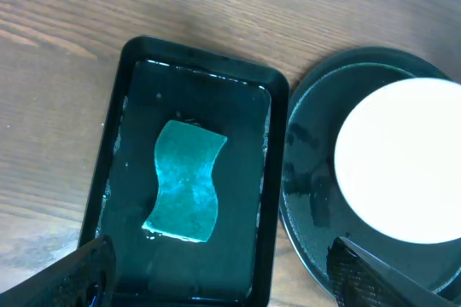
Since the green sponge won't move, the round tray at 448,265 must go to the left in the image to meet it.
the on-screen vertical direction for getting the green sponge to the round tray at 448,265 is down
